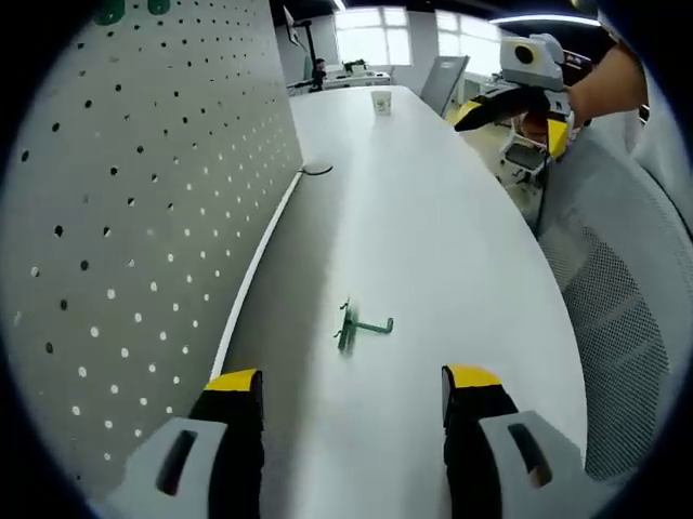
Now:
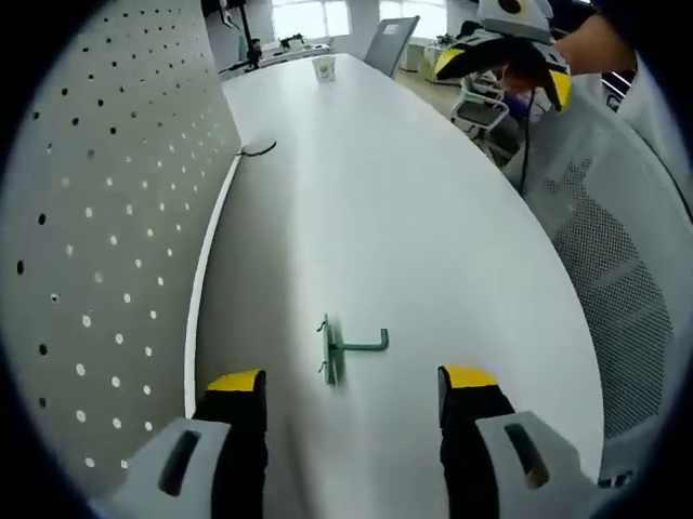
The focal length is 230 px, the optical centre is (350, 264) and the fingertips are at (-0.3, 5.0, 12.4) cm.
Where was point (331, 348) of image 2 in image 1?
[347, 322]
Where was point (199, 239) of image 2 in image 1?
[252, 247]
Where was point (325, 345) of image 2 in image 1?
[343, 319]
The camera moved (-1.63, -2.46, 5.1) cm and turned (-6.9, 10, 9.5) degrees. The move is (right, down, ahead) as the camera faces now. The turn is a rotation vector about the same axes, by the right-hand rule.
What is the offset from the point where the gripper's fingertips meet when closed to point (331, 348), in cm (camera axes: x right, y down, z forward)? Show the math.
In image 1: (347, 322)
Lens distortion: small
With the camera's turn undone = (347, 322) rotated by (6.9, -10, -9.5) degrees = (314, 297)
Shift in y = 297 - 348 = -51 px
Pixels from centre = 297 - 264 = 33 px
Depth = (focal length * move down - pixels from centre * move ahead) / shift = (230 * (-2.46) - 33 * 5.1) / (-51) = (-565.8 - 168.3) / (-51) = -734.1 / (-51) = 14.4 cm
Right of the camera ~ -1.2 cm
Down from the camera ~ 5.5 cm
Offset = (right, down, depth) - fingertips = (-1.2, 5.5, 14.4) - (-0.3, 5.0, 12.4) = (-0.9, 0.5, 2.0) cm
Would closing now pinch that exact spot? no
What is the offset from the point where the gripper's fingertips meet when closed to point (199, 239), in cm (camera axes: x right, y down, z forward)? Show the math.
In image 1: (252, 247)
Lens distortion: too large to triangulate
Depth by eye ~ 18.4 cm
Right of the camera ~ -14.3 cm
Down from the camera ~ -2.4 cm
Offset = (right, down, depth) - fingertips = (-14.3, -2.4, 18.4) - (-0.3, 5.0, 12.4) = (-14.0, -7.4, 6.0) cm
Would closing now pinch that exact spot? no
